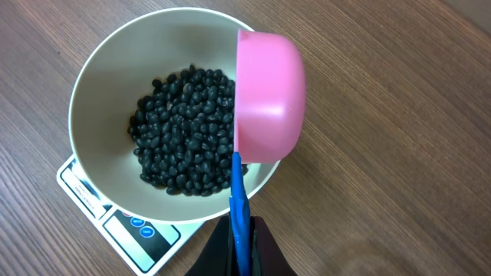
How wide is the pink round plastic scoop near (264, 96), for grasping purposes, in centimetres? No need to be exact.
~4 centimetres
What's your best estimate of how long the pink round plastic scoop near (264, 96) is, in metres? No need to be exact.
~0.07 metres
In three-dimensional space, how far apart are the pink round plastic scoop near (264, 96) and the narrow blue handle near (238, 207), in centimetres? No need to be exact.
~6 centimetres
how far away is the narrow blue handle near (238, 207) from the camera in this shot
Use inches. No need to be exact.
~3 inches
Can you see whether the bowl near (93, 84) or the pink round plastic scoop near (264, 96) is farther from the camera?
the bowl
